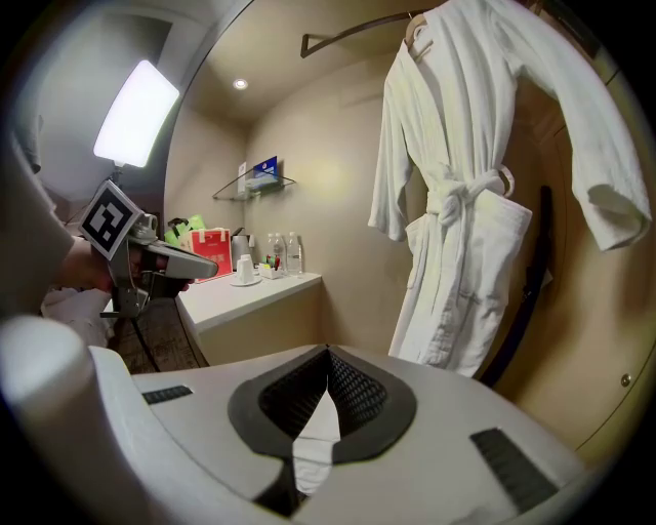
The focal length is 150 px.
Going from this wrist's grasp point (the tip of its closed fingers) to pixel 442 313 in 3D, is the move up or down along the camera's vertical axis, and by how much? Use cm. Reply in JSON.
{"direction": "down", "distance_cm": 2.8}

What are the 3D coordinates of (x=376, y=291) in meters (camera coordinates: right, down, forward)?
(0.196, 0.113, 0.629)

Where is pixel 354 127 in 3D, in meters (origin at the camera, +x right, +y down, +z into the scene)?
(0.108, -0.607, 0.553)

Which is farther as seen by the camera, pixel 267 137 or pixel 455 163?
pixel 267 137

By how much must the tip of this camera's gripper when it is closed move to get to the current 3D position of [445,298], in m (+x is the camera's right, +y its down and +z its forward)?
(0.197, 0.003, 0.112)

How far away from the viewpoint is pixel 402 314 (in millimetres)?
342

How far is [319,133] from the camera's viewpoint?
0.647 m

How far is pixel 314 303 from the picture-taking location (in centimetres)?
75.2

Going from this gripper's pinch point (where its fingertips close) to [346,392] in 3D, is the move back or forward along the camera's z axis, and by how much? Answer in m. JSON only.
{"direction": "back", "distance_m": 0.027}

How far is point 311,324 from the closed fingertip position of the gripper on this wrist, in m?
0.698

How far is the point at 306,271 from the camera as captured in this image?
0.820 m

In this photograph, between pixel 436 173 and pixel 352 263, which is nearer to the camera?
pixel 436 173

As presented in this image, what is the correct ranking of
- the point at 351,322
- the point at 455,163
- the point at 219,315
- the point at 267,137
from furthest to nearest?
the point at 267,137 → the point at 351,322 → the point at 219,315 → the point at 455,163

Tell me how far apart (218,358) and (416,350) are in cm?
52.4

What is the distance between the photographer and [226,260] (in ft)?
2.518

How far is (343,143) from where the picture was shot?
1.942 ft

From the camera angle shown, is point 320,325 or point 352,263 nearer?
point 352,263

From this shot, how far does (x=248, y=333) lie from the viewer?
1.469ft

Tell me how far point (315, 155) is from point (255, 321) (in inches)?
30.85

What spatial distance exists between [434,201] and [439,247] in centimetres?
9.1

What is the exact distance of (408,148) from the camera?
339mm

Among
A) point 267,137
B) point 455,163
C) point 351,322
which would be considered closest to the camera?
point 455,163

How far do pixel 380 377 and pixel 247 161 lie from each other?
1422 millimetres

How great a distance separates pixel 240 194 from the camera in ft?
3.023

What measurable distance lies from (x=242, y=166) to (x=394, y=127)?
38.61 inches

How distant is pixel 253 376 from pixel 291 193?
2.877 feet

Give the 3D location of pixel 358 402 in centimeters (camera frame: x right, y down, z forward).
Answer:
(1.6, 7.9, 7.1)
